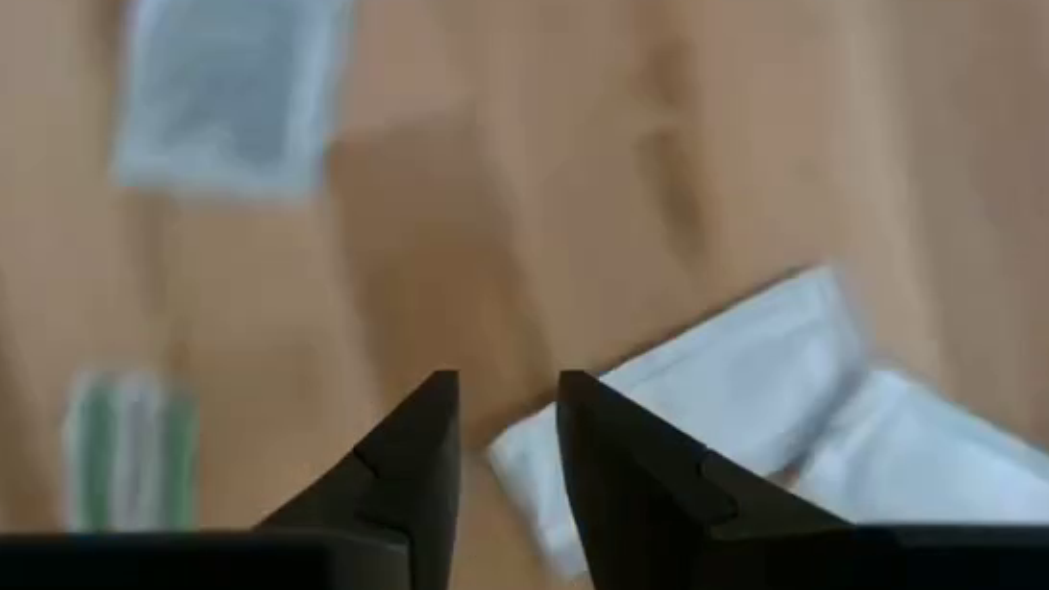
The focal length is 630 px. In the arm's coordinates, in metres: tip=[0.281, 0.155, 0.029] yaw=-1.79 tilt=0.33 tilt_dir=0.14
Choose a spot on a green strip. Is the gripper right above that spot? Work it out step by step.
Green strip: pixel (131, 452)
Where the gripper would land: (521, 358)
Offset right in the picture ≈ -0.096 m
Offset up in the picture ≈ -0.025 m
Picture right, in the arm's axes = (cos(yaw), sin(yaw)) = (cos(-1.79), sin(-1.79)) = (-0.217, -0.976)
Picture up, in the arm's axes = (-sin(yaw), cos(yaw)) = (0.976, -0.217)
Move = offset right × picture right + offset up × picture up = -0.096 × (-0.217, -0.976) + (-0.025) × (0.976, -0.217) = (-0.004, 0.099) m
Target = tip + move = (0.281, 0.155) + (-0.004, 0.099) = (0.277, 0.254) m
Distance to move = √((-0.004)² + 0.099²) = 0.099 m
Lined up (within 0.02 m)? 0.099 ≥ 0.02, so no
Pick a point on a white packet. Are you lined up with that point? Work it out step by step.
White packet: pixel (696, 412)
Where the gripper would land: (521, 358)
Offset right in the picture ≈ 0.041 m
Offset up in the picture ≈ -0.012 m
Picture right, in the arm's axes = (cos(yaw), sin(yaw)) = (cos(-1.79), sin(-1.79)) = (-0.217, -0.976)
Picture up, in the arm's axes = (-sin(yaw), cos(yaw)) = (0.976, -0.217)
Move = offset right × picture right + offset up × picture up = 0.041 × (-0.217, -0.976) + (-0.012) × (0.976, -0.217) = (-0.021, -0.037) m
Target = tip + move = (0.281, 0.155) + (-0.021, -0.037) = (0.260, 0.118) m
Distance to move = √((-0.021)² + (-0.037)²) = 0.043 m
Lined up (within 0.02 m)? 0.043 ≥ 0.02, so no
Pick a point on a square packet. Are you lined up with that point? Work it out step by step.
Square packet: pixel (231, 72)
Where the gripper would land: (521, 358)
Offset right in the picture ≈ -0.068 m
Offset up in the picture ≈ 0.067 m
Picture right, in the arm's axes = (cos(yaw), sin(yaw)) = (cos(-1.79), sin(-1.79)) = (-0.217, -0.976)
Picture up, in the arm's axes = (-sin(yaw), cos(yaw)) = (0.976, -0.217)
Move = offset right × picture right + offset up × picture up = -0.068 × (-0.217, -0.976) + 0.067 × (0.976, -0.217) = (0.080, 0.052) m
Target = tip + move = (0.281, 0.155) + (0.080, 0.052) = (0.361, 0.207) m
Distance to move = √(0.080² + 0.052²) = 0.095 m
Lined up (within 0.02 m)? 0.095 ≥ 0.02, so no
